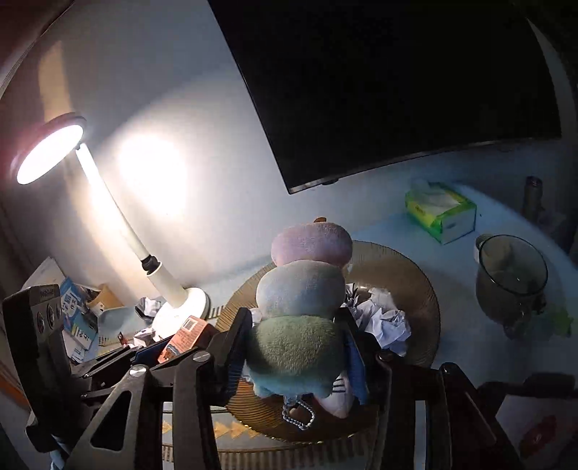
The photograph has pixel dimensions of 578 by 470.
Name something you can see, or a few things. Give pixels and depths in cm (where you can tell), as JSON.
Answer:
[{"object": "glass jug", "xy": [512, 282]}, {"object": "bowl", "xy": [415, 282], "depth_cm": 22.9}, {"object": "green tissue box", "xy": [440, 213], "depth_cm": 33.0}, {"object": "bead chain", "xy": [299, 419]}]

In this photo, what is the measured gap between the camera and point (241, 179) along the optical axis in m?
0.40

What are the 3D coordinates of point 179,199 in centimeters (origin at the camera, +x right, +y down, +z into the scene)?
(-23.1, -11.7, 40.8)

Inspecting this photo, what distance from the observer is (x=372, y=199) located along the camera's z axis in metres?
0.44

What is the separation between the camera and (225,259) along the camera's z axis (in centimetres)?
49.5

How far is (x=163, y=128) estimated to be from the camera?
1.060ft

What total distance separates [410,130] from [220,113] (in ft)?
1.05

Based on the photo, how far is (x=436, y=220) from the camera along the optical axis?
332 mm

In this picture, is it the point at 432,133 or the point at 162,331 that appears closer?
the point at 432,133

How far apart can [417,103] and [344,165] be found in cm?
16.2

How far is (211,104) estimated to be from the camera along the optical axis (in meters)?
0.31

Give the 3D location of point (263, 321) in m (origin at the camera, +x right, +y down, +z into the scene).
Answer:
(-0.015, 0.034, 0.114)

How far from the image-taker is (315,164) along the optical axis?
0.29 m

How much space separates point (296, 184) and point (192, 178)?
22.2 cm

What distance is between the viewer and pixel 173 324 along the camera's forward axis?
40.6 cm

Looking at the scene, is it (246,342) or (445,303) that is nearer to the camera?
(246,342)

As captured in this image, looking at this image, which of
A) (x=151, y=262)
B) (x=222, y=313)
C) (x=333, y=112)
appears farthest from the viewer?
(x=151, y=262)

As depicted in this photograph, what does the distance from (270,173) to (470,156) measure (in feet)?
1.63
